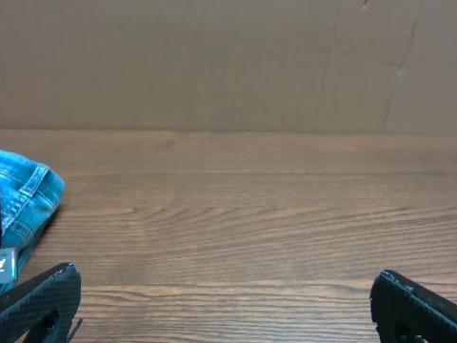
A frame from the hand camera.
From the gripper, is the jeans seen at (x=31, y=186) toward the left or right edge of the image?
left
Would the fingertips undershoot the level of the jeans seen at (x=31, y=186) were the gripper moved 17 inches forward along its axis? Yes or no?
no
